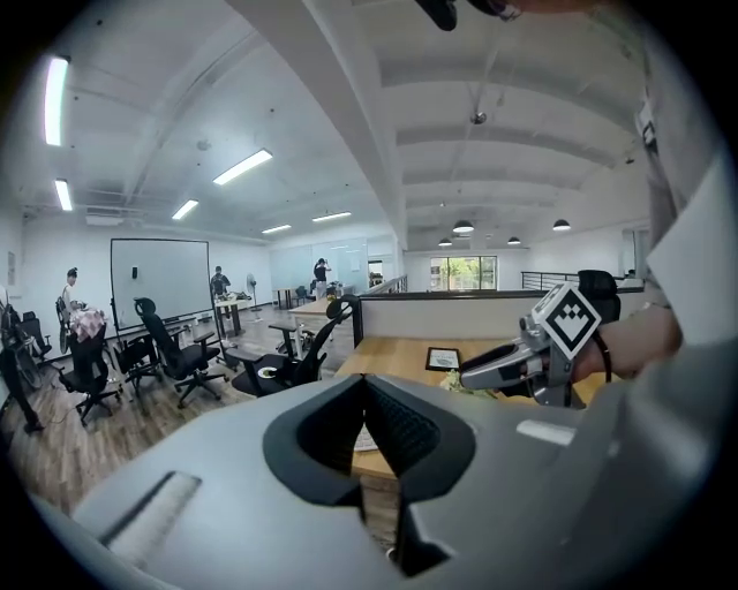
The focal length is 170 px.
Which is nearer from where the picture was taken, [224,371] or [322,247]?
[224,371]

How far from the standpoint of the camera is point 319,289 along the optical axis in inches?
193.74

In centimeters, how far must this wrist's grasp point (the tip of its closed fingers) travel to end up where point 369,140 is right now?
154.3

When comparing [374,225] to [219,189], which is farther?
[374,225]

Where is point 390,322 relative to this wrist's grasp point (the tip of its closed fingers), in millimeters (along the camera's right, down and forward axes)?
(144, 129, 979)

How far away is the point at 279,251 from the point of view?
6215 millimetres

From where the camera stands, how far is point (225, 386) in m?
1.608

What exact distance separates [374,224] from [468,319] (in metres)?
5.731

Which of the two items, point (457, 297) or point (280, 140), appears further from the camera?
point (280, 140)

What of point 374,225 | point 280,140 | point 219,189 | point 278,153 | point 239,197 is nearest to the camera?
point 280,140

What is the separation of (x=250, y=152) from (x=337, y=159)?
6.144ft

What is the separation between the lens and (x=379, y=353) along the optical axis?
0.862 meters

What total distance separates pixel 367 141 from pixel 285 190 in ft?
14.558

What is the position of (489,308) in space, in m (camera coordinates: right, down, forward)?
(0.737, 0.089, 0.916)

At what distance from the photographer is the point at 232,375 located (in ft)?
6.252

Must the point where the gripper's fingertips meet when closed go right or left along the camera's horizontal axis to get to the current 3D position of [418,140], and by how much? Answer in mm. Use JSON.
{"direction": "right", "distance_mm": 1017}

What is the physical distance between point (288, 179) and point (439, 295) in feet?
15.689

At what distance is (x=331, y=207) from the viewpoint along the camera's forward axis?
234.66 inches

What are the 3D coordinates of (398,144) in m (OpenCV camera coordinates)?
(0.644, -2.989, 2.838)

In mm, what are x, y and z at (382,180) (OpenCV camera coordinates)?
(177, -1255, 1729)

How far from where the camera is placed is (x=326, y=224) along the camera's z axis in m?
6.069

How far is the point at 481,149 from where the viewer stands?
111.54 inches

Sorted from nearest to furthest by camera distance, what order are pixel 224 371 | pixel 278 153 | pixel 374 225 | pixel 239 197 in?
1. pixel 224 371
2. pixel 278 153
3. pixel 239 197
4. pixel 374 225

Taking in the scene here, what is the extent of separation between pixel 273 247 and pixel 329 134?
4.830 metres

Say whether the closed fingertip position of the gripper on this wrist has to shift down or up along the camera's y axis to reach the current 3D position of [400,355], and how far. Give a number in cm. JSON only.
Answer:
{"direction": "down", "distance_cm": 25.4}

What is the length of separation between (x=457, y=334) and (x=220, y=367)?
3.042 metres

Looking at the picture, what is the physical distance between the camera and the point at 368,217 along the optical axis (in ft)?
19.709
